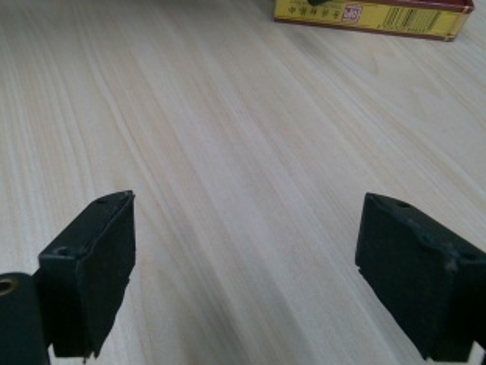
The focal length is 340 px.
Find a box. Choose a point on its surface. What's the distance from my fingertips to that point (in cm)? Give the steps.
Where the fingertips would meet: at (239, 206), depth ≈ 11.2 cm
Box: at (418, 19), depth ≈ 21.7 cm
Ahead = object depth − fingertip depth = 21.7 − 11.2 = 10.5 cm
Right of the fingertips ≈ 12.4 cm
Down from the fingertips ≈ -11.4 cm
Total distance = √(ahead² + right² + down²) = √(10.5² + 12.4² + (-11.4)²) = 19.8 cm
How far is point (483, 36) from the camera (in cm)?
22.6
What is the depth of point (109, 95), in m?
0.194
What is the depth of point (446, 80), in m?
0.204
